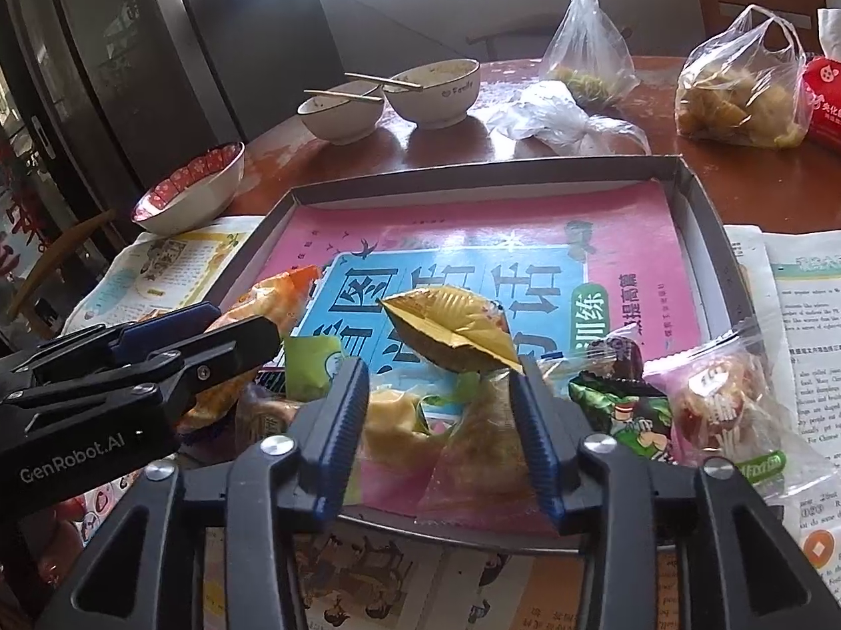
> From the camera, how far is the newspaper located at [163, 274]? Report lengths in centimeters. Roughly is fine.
About 36 centimeters.
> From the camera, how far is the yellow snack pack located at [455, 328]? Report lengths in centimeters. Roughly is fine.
About 11 centimeters.
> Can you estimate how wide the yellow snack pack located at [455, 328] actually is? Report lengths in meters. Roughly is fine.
About 0.03 meters.
